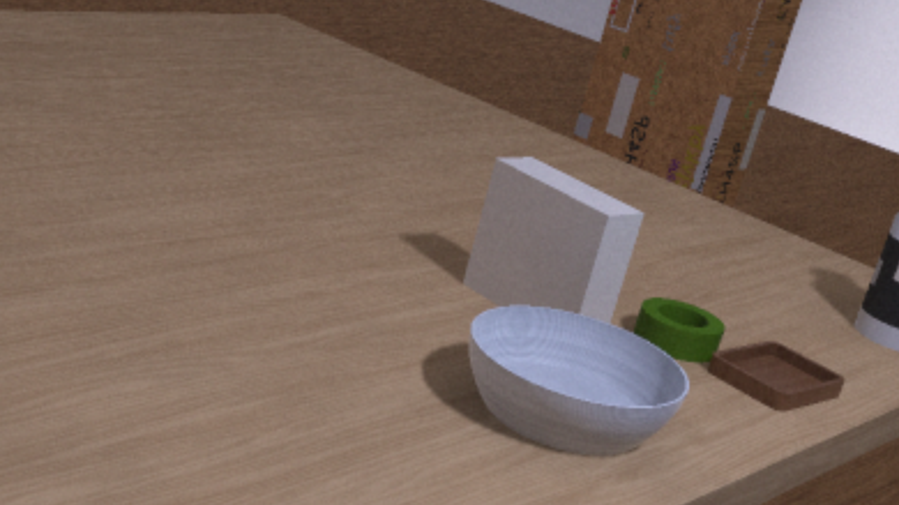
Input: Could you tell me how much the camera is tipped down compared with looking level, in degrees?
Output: 19
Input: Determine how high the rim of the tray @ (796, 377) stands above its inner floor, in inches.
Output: 0.3
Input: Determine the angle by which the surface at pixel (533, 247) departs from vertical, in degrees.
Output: 0
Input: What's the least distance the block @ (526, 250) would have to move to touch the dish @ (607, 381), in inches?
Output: 1.4
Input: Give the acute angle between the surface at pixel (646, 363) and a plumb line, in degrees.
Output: 15
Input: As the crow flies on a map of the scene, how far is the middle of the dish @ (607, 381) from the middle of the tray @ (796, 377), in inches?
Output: 7.0
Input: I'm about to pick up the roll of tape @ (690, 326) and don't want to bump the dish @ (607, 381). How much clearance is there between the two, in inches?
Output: 3.2
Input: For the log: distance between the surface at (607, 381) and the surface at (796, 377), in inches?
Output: 6.0
